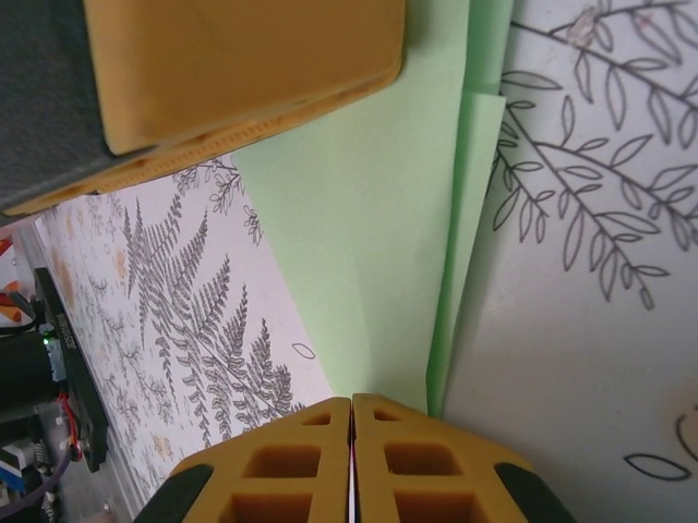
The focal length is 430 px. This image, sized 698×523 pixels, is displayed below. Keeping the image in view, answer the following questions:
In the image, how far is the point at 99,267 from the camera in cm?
25.8

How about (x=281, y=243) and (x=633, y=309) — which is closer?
(x=633, y=309)

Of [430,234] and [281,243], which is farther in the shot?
[281,243]

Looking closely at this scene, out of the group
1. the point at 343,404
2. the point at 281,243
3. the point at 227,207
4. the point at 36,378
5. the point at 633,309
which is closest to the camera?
the point at 633,309

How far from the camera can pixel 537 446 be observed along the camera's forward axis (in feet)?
0.22

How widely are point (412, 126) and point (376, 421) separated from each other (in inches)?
2.07

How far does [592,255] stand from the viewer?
58 mm

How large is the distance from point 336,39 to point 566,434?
0.07 m

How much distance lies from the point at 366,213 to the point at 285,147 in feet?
0.10

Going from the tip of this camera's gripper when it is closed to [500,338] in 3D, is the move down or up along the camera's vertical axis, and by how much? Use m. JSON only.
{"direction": "up", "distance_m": 0.021}

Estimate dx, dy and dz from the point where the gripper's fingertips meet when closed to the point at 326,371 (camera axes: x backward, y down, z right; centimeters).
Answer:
(-1.2, -0.7, -0.6)

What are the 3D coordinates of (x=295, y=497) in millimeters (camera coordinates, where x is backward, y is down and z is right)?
(-59, 33, -8)

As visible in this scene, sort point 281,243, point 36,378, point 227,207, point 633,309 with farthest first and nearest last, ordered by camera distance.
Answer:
1. point 36,378
2. point 227,207
3. point 281,243
4. point 633,309

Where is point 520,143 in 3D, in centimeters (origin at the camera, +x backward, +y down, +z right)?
(-6.3, -1.7, 2.5)

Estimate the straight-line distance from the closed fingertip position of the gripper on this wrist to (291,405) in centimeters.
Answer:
3.3

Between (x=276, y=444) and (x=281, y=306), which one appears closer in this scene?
(x=276, y=444)

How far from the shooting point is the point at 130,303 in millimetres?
223

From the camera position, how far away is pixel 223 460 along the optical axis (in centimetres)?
6.6

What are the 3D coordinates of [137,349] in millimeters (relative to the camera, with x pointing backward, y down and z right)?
(-223, 46, -111)

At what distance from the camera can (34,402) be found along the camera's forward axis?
34.6cm

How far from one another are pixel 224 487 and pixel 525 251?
0.06 m

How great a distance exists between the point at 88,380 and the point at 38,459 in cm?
40.2

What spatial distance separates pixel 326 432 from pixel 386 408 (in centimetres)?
1.4

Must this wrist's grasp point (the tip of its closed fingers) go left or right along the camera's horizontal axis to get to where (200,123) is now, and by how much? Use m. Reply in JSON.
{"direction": "left", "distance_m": 0.017}

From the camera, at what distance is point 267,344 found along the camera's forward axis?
12.5 cm

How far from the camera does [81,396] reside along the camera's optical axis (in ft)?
1.04

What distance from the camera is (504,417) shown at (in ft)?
0.23
